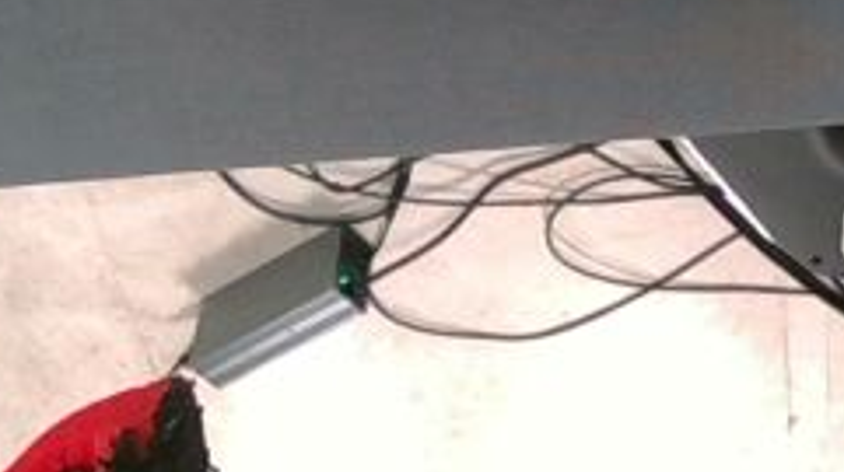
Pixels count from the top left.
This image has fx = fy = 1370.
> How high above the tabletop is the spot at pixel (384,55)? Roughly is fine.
about 0 centimetres
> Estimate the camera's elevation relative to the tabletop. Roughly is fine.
about 18 centimetres
